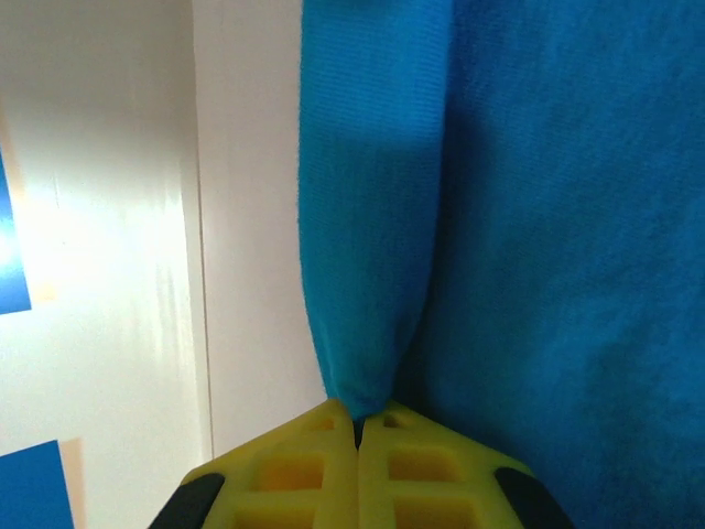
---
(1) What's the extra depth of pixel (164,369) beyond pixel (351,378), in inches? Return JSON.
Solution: {"estimate_in": 12.5}
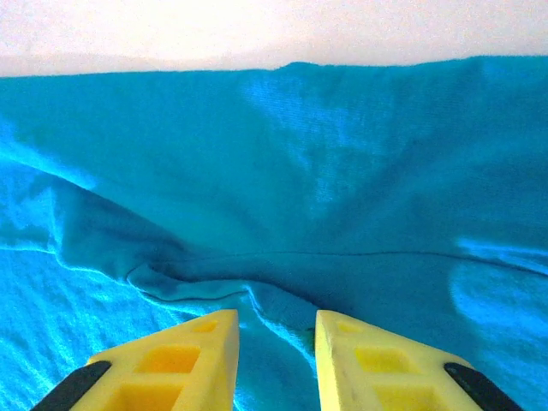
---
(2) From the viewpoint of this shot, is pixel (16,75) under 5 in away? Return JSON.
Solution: {"estimate": false}
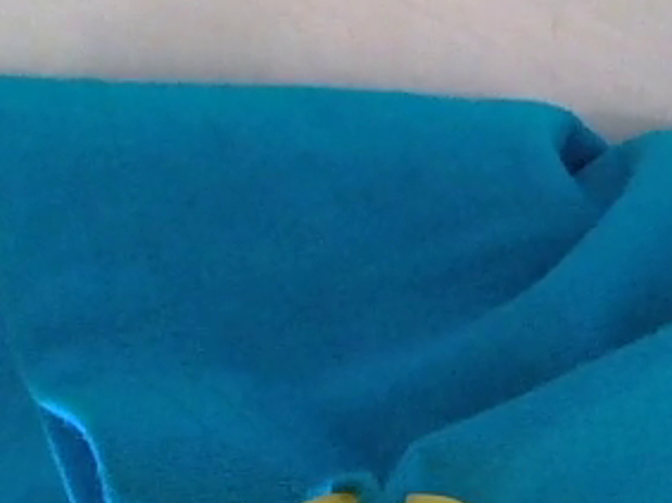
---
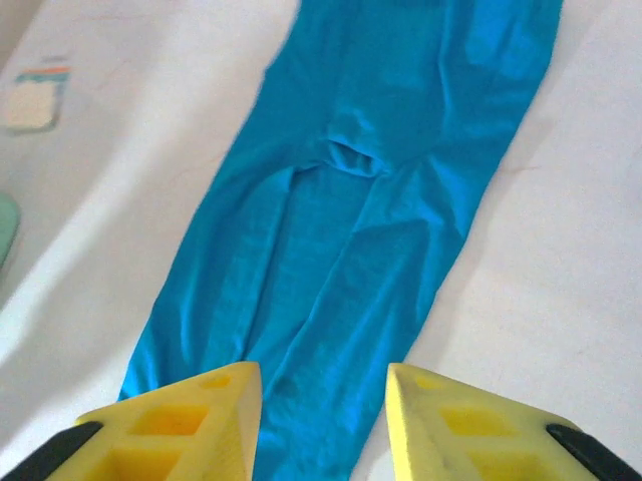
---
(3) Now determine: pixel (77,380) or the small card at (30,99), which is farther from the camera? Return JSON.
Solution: {"estimate": "small card at (30,99)"}
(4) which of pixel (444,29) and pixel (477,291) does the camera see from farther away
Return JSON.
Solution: {"estimate": "pixel (444,29)"}
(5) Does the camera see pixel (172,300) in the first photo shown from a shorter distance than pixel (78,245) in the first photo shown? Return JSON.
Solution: {"estimate": false}
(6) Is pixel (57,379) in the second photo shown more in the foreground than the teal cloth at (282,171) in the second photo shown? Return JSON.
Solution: {"estimate": false}
